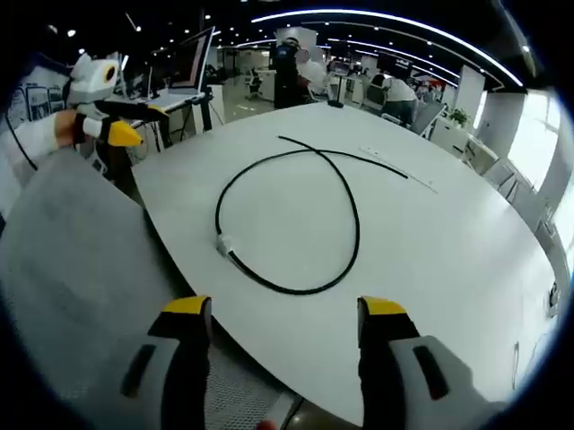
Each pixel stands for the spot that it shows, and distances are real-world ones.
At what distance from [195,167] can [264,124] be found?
33.0 centimetres

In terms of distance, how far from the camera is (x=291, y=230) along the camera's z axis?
30.3 cm

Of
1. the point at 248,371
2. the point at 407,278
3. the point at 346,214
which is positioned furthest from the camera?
the point at 346,214

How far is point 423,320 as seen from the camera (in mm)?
192

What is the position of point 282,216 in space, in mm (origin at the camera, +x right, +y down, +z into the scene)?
(-7, 2, 324)

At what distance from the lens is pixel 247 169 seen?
0.42 meters

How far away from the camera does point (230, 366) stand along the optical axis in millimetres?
156

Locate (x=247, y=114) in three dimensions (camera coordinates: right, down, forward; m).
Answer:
(-0.727, -1.835, 3.024)

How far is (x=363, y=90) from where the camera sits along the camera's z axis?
7.034 ft

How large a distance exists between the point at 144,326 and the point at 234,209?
0.801 ft

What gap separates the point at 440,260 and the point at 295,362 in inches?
12.25

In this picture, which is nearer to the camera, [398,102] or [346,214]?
[346,214]

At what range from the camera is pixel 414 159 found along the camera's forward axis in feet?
1.81

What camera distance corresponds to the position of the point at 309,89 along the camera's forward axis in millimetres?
2324

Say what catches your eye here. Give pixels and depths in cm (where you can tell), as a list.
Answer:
- gland (224, 245): 25.7 cm
- cable (355, 212)

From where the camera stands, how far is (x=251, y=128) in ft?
1.98

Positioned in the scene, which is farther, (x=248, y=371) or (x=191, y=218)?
(x=191, y=218)

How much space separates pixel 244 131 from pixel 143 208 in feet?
1.34
